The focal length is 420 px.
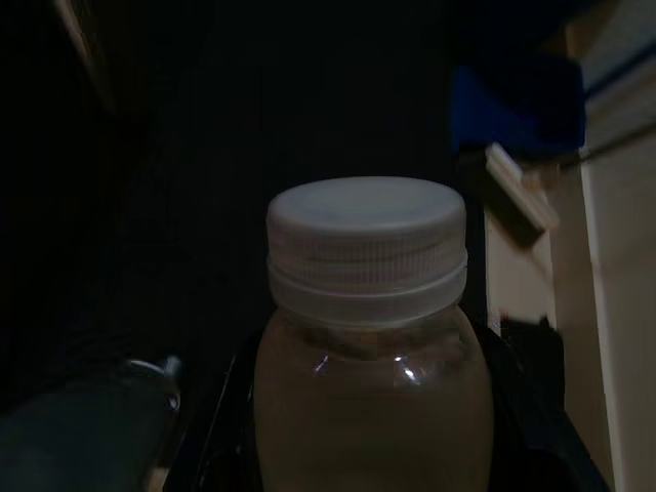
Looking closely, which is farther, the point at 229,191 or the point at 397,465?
the point at 229,191

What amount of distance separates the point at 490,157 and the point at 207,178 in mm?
298

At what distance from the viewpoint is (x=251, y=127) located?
38.9 cm

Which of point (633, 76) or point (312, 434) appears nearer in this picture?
point (312, 434)

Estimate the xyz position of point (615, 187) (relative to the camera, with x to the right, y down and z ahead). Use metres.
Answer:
(0.306, -0.061, 0.440)

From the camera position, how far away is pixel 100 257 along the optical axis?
31.5 cm

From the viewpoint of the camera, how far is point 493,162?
17.58 inches

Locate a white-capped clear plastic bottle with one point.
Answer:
(365, 339)

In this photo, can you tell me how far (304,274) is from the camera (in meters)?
0.062

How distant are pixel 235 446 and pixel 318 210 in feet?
0.126

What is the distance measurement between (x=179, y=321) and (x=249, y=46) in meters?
0.279

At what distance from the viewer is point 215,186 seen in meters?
0.361

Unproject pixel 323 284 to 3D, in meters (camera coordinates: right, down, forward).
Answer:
(-0.001, 0.006, 0.061)

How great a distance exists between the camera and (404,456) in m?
0.063

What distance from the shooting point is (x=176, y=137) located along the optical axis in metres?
0.359

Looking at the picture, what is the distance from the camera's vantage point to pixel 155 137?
352 millimetres

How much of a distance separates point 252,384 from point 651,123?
20.27 inches

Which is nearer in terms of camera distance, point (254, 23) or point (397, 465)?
point (397, 465)
